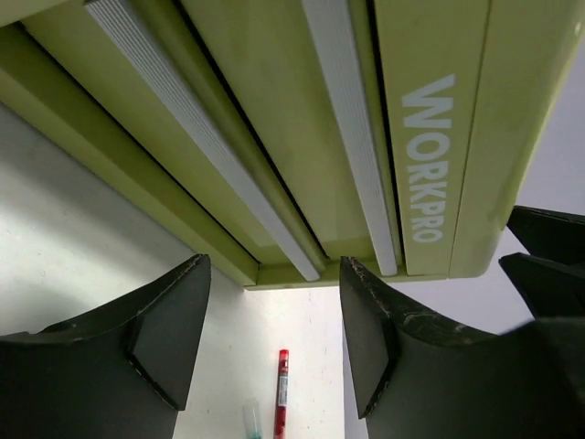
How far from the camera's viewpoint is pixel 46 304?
0.15m

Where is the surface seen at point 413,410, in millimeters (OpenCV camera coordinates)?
(24, 35, 67)

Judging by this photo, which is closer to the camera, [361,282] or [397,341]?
[397,341]

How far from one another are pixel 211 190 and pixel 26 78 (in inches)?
4.22

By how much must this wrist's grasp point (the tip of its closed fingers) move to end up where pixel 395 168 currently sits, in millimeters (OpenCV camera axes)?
(56, -42, 16)

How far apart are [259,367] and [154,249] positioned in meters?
0.19

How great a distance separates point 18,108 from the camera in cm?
14.3

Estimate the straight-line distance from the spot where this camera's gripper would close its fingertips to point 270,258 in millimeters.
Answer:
161

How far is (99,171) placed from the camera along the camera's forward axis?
0.18m

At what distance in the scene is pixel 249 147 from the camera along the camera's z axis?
17.0 cm

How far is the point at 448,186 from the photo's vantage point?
17.5 centimetres

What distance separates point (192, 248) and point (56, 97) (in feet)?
0.45

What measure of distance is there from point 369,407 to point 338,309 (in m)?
0.70

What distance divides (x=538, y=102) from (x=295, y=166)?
0.358 feet

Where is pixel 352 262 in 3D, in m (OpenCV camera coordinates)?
(0.024, 0.014, 0.131)

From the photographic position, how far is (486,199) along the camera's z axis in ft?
0.61

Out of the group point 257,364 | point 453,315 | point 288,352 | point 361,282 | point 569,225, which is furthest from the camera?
point 453,315

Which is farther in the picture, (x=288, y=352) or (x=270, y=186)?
(x=288, y=352)

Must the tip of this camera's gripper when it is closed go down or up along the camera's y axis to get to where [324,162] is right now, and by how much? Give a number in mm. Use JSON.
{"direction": "up", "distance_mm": 48}

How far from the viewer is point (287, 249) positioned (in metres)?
0.25

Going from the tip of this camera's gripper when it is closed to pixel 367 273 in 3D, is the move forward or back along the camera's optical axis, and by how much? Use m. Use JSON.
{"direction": "back", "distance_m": 0.033}

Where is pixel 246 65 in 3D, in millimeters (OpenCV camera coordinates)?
(-15, -60, 136)

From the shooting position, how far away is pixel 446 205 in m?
0.19

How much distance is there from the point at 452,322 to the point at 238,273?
0.23 m

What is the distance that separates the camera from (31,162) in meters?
0.15

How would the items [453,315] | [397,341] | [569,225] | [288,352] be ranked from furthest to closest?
[453,315]
[288,352]
[569,225]
[397,341]

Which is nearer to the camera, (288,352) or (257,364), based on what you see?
(257,364)
